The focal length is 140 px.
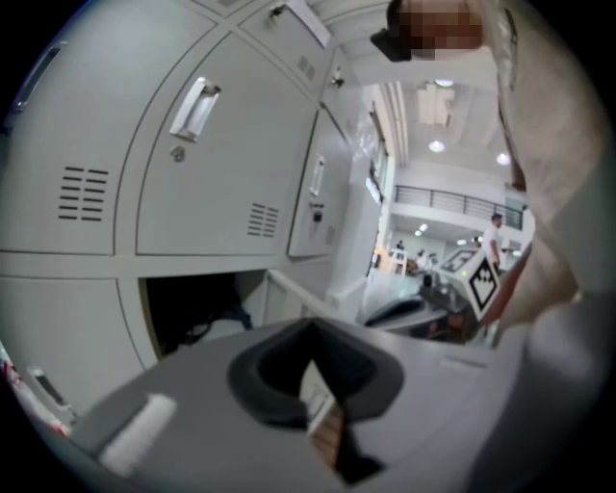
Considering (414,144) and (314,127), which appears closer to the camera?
(314,127)

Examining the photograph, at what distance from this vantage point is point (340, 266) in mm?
644

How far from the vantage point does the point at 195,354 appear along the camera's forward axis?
0.145 feet

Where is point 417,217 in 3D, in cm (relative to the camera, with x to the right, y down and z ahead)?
(432.9, -118.2, 494.2)

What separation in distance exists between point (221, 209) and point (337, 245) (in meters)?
0.467

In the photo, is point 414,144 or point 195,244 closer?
point 195,244

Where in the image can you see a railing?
[453,202]

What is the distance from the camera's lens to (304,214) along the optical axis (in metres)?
0.353

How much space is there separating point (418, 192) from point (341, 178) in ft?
21.343

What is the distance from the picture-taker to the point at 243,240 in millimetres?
257

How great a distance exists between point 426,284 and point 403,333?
93 millimetres

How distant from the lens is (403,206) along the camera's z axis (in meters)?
5.263

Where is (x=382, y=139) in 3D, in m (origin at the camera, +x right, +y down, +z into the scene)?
(2.592, -3.783, 4.076)

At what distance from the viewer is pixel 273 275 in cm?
30.0

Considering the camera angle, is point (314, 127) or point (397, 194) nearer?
point (314, 127)

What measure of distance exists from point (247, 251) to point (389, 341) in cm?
26.7

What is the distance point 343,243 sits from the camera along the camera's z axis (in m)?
0.634

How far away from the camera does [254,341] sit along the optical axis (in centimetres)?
6.6
